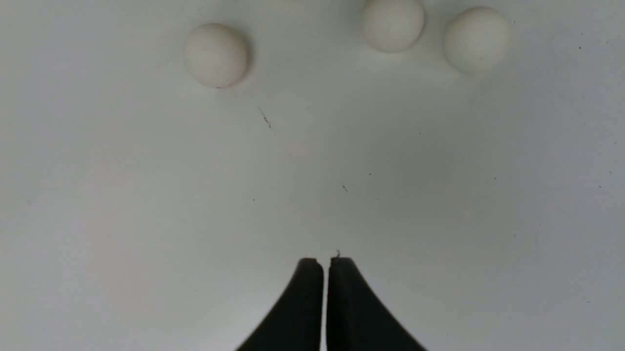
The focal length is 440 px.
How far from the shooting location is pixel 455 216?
0.281 meters

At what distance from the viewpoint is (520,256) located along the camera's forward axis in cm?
27.4

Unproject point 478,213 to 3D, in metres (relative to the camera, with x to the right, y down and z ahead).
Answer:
(0.104, 0.021, 0.280)

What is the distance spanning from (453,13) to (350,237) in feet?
0.553

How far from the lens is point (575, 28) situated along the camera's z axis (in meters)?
0.297

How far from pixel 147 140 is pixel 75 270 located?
3.80 inches

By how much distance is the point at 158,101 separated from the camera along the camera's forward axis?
1.001ft

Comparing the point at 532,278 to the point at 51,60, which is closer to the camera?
the point at 532,278

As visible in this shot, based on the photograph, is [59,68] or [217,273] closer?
[217,273]

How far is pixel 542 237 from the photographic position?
276mm

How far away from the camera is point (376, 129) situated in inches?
11.53

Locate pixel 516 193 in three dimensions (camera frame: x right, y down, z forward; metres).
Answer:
(0.128, 0.008, 0.281)

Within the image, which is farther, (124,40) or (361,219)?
(124,40)

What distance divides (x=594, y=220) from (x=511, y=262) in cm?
5.8

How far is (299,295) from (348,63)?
0.235 metres

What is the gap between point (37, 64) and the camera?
315 mm

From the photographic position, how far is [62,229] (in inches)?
11.55

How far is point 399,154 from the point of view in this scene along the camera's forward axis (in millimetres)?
289

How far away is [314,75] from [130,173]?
0.141 metres

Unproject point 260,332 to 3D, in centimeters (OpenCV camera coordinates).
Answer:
(-1.0, 2.7, 7.9)

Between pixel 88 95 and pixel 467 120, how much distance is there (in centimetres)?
25.9
